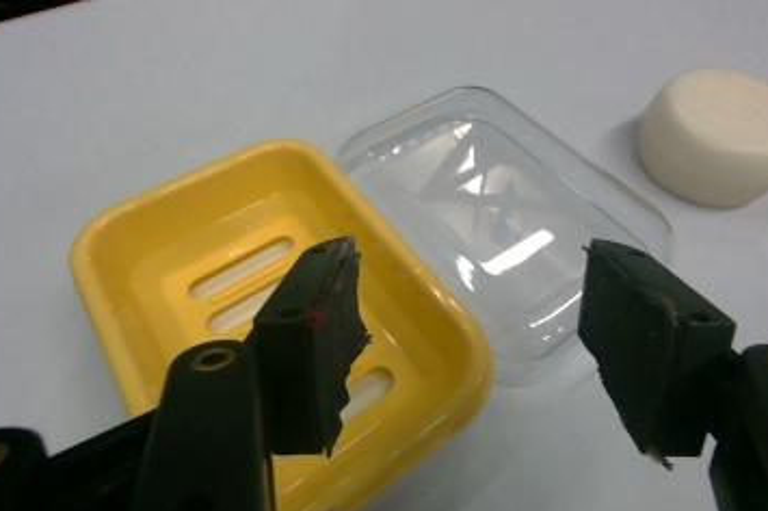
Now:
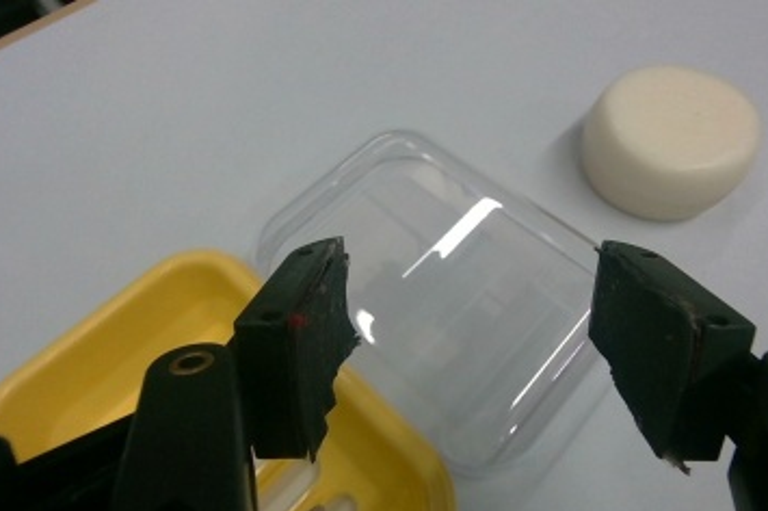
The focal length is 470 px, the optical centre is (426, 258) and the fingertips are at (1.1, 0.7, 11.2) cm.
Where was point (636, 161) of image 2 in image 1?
[692, 139]
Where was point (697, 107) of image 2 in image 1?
[753, 103]
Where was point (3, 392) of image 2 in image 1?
[96, 227]
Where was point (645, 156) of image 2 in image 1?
[702, 137]
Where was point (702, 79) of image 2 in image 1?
[759, 83]
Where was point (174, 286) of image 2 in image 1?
[264, 168]
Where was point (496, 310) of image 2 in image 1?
[539, 252]
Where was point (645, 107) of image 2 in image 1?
[704, 98]
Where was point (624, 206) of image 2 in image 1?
[674, 189]
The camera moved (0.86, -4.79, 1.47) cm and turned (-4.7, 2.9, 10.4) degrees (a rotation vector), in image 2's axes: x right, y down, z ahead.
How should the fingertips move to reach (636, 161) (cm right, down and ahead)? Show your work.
Match in image 1: (692, 139)
Lens distortion: small
Corrected for the turn = (692, 139) rotated by (4.7, -2.9, -10.4) degrees = (639, 56)
Parallax in y = 56 − 161 = -105 px
Pixels from centre = 56 − 258 = -202 px
Depth = (focal length × move down − pixels from centre × move ahead) ÷ parallax = (470 × (-4.79) − (-202) × 1.47) ÷ (-105) = (-2251.3 − (-296.94)) ÷ (-105) = -1954.36 ÷ (-105) = 18.6 cm
Right of the camera = (x − centre x) × depth ÷ focal length = (636 − 426) × 18.6 ÷ 470 = 8.3 cm
Down from the camera = (y − centre y) × depth ÷ focal length = (161 − 258) × 18.6 ÷ 470 = -3.8 cm
From the fingertips = (right, down, depth) − fingertips = (8.3, -3.8, 18.6) − (1.1, 0.7, 11.2) = (7.2, -4.5, 7.4) cm
Is that point where the fingertips would close? no
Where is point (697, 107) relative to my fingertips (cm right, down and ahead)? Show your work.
Match in image 1: (753, 103)
Lens distortion: small
Corrected for the turn = (753, 103) rotated by (4.7, -2.9, -10.4) degrees = (693, 10)
Parallax in y = 10 − 107 = -97 px
Pixels from centre = 10 − 258 = -248 px
Depth = (focal length × move down − pixels from centre × move ahead) ÷ parallax = (470 × (-4.79) − (-248) × 1.47) ÷ (-97) = (-2251.3 − (-364.56)) ÷ (-97) = -1886.74 ÷ (-97) = 19.5 cm
Right of the camera = (x − centre x) × depth ÷ focal length = (697 − 426) × 19.5 ÷ 470 = 11.2 cm
Down from the camera = (y − centre y) × depth ÷ focal length = (107 − 258) × 19.5 ÷ 470 = -6.3 cm
From the fingertips = (right, down, depth) − fingertips = (11.2, -6.3, 19.5) − (1.1, 0.7, 11.2) = (10.1, -7.0, 8.3) cm
Is that point where the fingertips would close? no
